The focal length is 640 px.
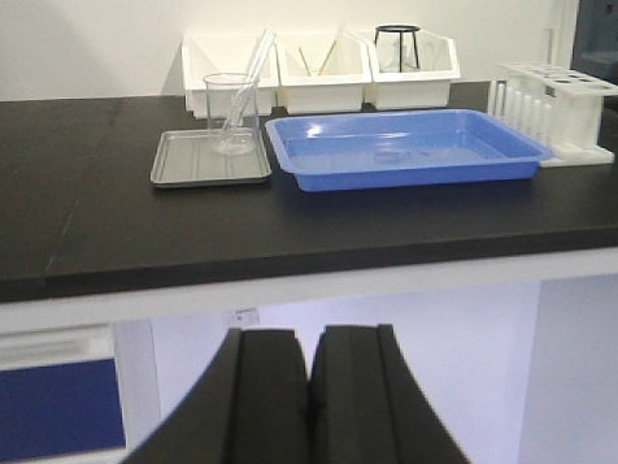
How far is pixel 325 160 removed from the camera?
2.831ft

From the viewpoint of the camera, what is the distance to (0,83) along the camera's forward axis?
1.199 metres

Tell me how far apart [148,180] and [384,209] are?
0.984 ft

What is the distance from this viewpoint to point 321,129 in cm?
94.2

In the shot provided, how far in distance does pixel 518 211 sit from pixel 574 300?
41.2cm

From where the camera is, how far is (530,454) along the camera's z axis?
4.037 ft

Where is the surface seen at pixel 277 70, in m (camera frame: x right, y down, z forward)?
(-0.053, -0.270, 1.065)

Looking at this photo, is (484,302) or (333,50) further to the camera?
(333,50)

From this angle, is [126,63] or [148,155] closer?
[148,155]

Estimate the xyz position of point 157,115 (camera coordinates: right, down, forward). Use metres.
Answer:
(-0.263, -0.203, 1.105)

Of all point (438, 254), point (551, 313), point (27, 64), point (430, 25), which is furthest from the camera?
point (430, 25)

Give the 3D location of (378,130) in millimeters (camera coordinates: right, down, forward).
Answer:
(104, -151, 954)

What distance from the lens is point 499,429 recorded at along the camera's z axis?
125.2 centimetres

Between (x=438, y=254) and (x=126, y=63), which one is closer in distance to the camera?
(x=438, y=254)

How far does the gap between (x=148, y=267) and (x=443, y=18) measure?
0.953 metres

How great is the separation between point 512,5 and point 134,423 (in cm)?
108.9

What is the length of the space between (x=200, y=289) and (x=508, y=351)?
0.766 m

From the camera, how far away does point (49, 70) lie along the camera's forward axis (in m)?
1.205

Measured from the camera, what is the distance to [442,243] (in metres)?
0.624

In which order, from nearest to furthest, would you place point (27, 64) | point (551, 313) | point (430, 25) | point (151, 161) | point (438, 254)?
1. point (438, 254)
2. point (151, 161)
3. point (551, 313)
4. point (27, 64)
5. point (430, 25)

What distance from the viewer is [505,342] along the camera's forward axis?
117.2cm

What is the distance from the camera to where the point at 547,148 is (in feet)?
2.570

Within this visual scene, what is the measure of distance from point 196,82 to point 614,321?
0.738 m
